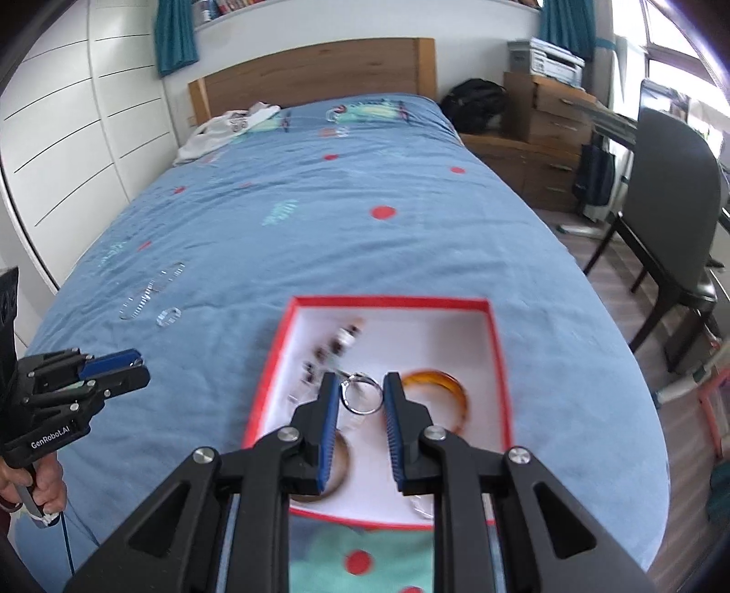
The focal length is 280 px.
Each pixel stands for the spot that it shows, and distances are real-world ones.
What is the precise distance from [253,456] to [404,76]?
1.808 metres

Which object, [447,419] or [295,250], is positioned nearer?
[447,419]

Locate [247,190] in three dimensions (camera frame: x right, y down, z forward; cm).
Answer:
(-28.2, -29.0, 61.4)

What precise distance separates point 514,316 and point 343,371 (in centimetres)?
19.7

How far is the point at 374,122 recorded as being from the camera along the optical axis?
3.379ft

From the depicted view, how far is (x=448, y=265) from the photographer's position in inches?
13.84

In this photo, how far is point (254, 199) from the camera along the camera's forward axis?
0.571 meters

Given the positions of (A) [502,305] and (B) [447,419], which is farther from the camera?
(A) [502,305]

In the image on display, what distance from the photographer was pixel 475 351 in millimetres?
261

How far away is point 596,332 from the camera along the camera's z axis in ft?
0.846

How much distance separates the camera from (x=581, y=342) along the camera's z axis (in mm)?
248

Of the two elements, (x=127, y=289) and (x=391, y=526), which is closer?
(x=391, y=526)

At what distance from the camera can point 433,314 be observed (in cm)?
28.0

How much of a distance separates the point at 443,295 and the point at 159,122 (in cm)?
216.2

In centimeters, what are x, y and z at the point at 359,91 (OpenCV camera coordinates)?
(-0.7, -125.9, 128.2)

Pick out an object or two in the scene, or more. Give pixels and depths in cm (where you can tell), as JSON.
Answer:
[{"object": "small setting", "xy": [362, 397]}, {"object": "wooden headboard", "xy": [315, 73], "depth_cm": 120.0}, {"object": "black bag", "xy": [474, 109], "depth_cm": 112.7}, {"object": "red box", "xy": [388, 300], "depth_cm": 27.9}, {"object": "dark chair", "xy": [671, 192]}, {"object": "blue bedspread", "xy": [319, 219], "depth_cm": 47.3}]

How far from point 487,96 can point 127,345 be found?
1.766m

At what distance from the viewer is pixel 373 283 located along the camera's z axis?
34.5 cm
